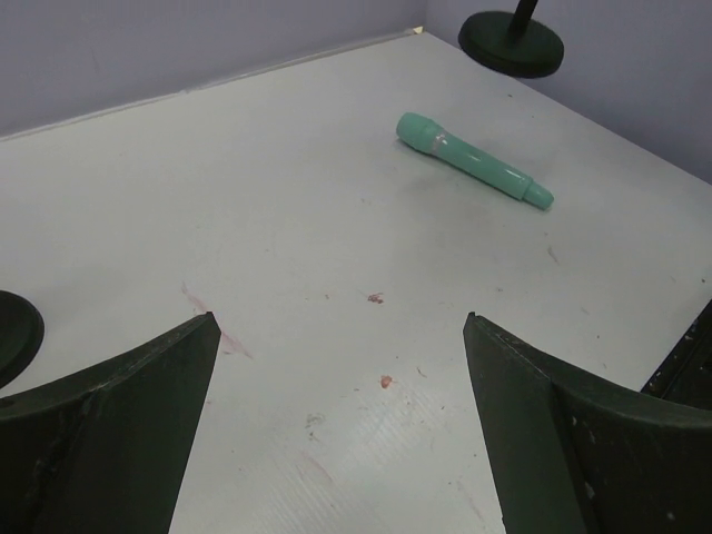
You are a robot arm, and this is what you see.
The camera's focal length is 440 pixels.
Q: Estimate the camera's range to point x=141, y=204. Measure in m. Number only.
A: 0.507
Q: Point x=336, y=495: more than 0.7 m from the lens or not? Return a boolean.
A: False
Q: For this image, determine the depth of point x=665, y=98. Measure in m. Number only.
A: 0.686
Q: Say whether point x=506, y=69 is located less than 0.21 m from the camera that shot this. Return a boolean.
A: False
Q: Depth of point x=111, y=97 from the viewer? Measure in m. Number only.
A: 0.626
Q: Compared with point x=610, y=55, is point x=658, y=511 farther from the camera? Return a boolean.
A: False
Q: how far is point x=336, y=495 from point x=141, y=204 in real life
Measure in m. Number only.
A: 0.387
